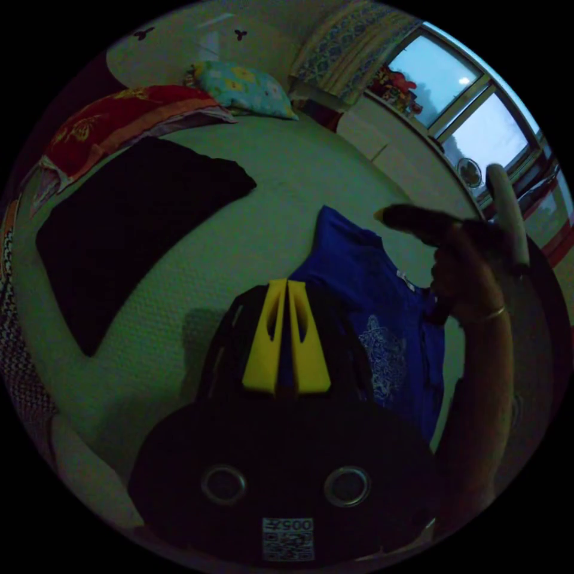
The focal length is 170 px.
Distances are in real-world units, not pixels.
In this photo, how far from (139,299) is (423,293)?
884 mm

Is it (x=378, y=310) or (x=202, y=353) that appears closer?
(x=202, y=353)

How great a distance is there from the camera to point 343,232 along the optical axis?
463mm

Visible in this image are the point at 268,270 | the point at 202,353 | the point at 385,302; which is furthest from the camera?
the point at 385,302

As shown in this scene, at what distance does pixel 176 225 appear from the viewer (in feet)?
0.863

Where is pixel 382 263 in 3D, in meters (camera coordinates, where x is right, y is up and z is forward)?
(0.308, 0.092, 0.498)

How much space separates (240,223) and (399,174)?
2.234 meters

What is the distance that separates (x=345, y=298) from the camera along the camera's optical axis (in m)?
0.378

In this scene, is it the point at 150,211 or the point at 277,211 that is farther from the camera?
the point at 277,211

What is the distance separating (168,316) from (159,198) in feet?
0.822

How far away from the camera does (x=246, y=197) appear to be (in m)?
0.366

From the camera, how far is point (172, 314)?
22.2 centimetres

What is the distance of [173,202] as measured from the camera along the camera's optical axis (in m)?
0.267

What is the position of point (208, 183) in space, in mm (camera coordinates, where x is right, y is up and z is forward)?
(-184, 250, 313)

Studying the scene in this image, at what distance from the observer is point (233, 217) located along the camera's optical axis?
0.328 meters

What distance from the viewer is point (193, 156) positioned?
1.072ft

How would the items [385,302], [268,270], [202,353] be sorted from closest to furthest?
[202,353] → [268,270] → [385,302]

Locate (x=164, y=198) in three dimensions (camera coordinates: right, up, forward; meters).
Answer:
(-0.259, 0.194, 0.260)

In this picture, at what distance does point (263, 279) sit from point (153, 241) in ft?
0.723

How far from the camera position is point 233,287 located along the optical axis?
0.277 metres

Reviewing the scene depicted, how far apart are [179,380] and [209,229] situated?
0.271 metres

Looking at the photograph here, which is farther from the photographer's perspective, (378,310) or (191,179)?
(378,310)

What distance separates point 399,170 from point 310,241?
83.53 inches
